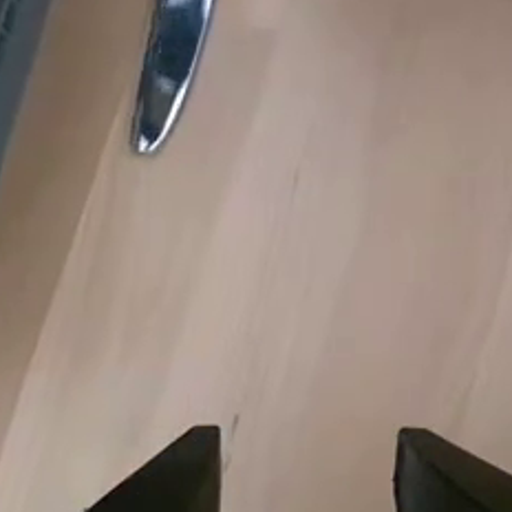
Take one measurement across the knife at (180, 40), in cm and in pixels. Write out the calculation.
Physical size ~ 2.0 cm
Endpoints: (148, 34), (202, 45)
Apparent size = sqrt((202 - 148)**2 + (45 - 34)**2) = 55 px
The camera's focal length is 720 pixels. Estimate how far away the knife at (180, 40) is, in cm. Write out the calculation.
Distance from the camera = focal length * physical size / apparent size = 720 * 2.0 / 55 = 26.2 cm
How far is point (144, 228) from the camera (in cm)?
24.6
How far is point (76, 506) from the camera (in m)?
0.236
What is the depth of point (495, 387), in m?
0.218
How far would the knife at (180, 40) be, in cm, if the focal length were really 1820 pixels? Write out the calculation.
Distance from the camera = focal length * physical size / apparent size = 1820 * 2.0 / 55 = 66.2 cm
